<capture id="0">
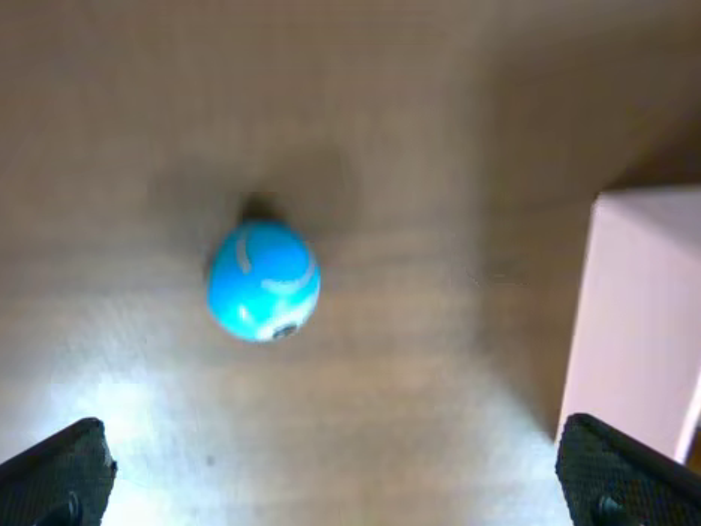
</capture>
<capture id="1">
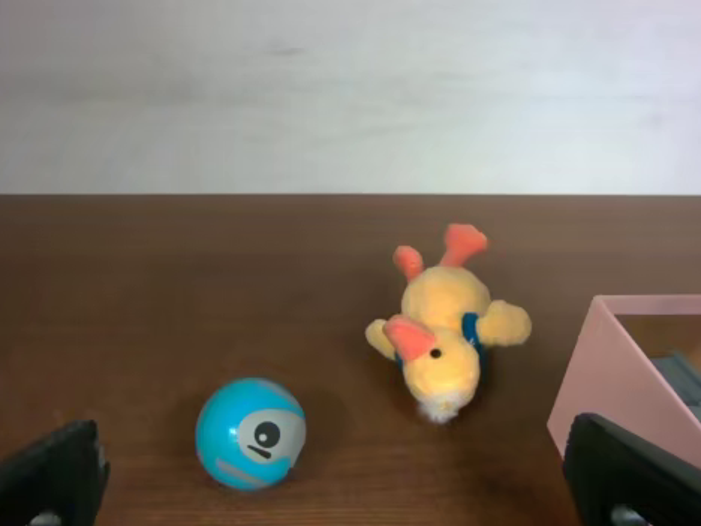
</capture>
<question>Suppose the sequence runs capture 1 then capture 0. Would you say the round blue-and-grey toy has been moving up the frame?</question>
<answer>yes</answer>
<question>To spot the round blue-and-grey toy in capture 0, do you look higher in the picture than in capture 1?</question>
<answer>yes</answer>
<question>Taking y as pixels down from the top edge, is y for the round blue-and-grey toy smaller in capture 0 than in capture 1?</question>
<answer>yes</answer>
